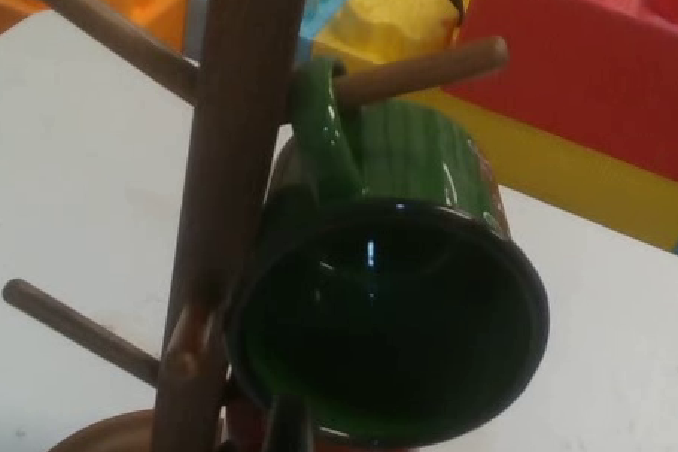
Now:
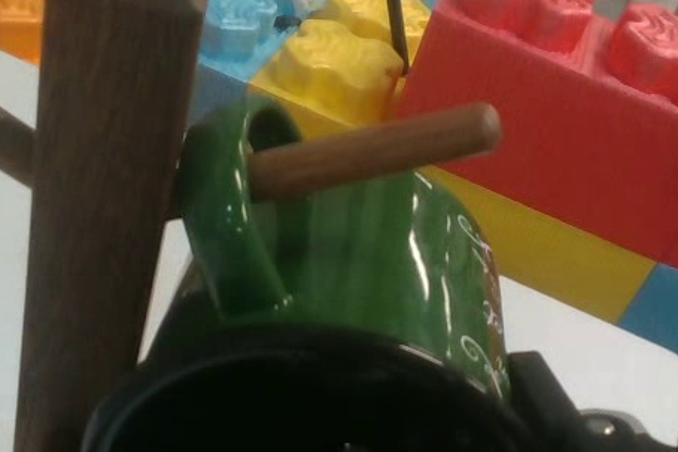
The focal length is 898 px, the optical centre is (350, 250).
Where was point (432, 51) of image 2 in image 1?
[484, 1]
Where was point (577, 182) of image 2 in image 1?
[627, 119]
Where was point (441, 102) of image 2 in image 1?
hidden
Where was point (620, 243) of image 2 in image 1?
[670, 176]
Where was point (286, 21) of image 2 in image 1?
out of view
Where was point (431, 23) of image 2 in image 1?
out of view
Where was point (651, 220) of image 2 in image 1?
out of view
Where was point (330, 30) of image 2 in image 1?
out of view
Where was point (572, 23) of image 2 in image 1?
out of view
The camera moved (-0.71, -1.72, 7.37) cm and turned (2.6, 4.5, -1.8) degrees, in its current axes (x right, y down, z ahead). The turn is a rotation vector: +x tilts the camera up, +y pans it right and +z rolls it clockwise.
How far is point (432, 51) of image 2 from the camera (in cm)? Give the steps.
In image 1: (484, 1)
Lens distortion: small
Without the rotation = (484, 1) rotated by (-2.6, -4.5, 1.8) degrees = (418, 49)
Parallax in x = 418 - 432 = -14 px
Pixels from centre = 418 - 350 = 68 px
Depth = (focal length * move right - pixels from centre * move ahead) / parallax = (898 * (-0.71) - 68 * 7.37) / (-14) = (-637.58 - 501.16) / (-14) = -1138.74 / (-14) = 81.3 cm
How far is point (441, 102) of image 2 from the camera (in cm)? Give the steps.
In image 1: hidden, so can't triangulate
Depth: about 85.3 cm
